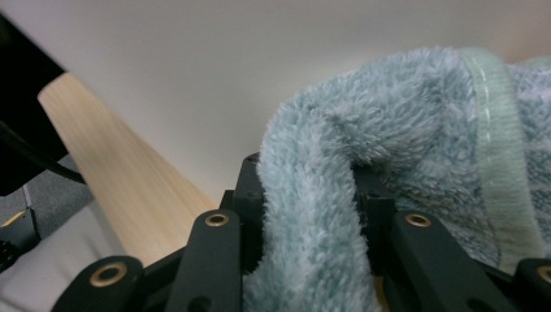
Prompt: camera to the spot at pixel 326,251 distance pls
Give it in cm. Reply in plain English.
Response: In this image, the depth of the spot at pixel 326,251 is roughly 6.4 centimetres.

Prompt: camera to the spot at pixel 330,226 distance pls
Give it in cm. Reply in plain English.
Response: In this image, the depth of the spot at pixel 330,226 is roughly 6.7 centimetres.

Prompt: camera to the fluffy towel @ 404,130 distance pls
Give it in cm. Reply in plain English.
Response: In this image, the depth of the fluffy towel @ 404,130 is roughly 7.9 centimetres.

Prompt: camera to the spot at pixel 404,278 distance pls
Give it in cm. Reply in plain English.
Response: In this image, the depth of the spot at pixel 404,278 is roughly 6.4 centimetres.

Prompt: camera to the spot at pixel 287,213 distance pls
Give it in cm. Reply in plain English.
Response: In this image, the depth of the spot at pixel 287,213 is roughly 7.1 centimetres.

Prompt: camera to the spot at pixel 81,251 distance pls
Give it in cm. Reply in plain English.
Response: In this image, the depth of the spot at pixel 81,251 is roughly 25.7 centimetres.

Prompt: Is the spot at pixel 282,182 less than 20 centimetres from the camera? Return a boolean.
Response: true

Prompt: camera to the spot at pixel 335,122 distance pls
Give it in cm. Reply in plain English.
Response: The distance between the lens and the spot at pixel 335,122 is 8.0 centimetres.

